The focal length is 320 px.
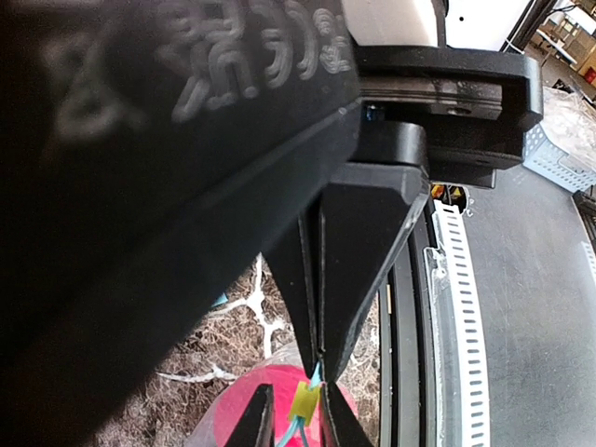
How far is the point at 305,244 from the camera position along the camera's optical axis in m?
0.081

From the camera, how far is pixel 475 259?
0.332 meters

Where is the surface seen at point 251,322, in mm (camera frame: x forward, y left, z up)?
(248, 31, -79)

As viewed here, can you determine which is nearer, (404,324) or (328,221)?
(328,221)

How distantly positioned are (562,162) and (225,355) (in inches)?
24.61

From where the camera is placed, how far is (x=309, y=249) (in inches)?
3.23

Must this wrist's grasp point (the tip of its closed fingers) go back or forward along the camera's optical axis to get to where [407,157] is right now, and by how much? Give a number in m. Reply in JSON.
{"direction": "back", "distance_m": 0.031}

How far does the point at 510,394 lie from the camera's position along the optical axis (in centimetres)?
24.9

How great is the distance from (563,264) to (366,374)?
0.393 meters

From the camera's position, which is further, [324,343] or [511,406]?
[511,406]

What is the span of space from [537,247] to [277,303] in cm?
39.4

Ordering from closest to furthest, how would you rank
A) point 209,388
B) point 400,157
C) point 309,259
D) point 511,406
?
point 400,157 < point 309,259 < point 209,388 < point 511,406

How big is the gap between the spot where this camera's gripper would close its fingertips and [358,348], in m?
0.179

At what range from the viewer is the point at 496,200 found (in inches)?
15.72

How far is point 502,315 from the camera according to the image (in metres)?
0.299

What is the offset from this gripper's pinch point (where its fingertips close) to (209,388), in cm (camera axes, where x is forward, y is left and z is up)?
(12.1, 6.3, -6.9)

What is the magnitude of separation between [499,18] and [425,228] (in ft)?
1.503

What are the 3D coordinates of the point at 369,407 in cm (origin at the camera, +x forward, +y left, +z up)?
(22.8, -6.5, -15.0)

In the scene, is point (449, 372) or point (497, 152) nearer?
point (497, 152)

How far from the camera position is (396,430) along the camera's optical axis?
0.723ft

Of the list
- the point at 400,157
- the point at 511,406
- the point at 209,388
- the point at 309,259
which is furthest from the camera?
the point at 511,406

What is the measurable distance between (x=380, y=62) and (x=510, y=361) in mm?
355

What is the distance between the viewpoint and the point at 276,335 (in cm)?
24.8

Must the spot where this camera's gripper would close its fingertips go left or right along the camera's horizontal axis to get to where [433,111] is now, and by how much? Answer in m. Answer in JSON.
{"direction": "right", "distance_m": 0.032}

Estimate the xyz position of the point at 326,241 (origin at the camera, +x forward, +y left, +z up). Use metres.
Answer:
(0.076, -0.009, -0.004)

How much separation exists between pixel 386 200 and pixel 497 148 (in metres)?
0.036

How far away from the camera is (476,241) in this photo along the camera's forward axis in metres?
0.347
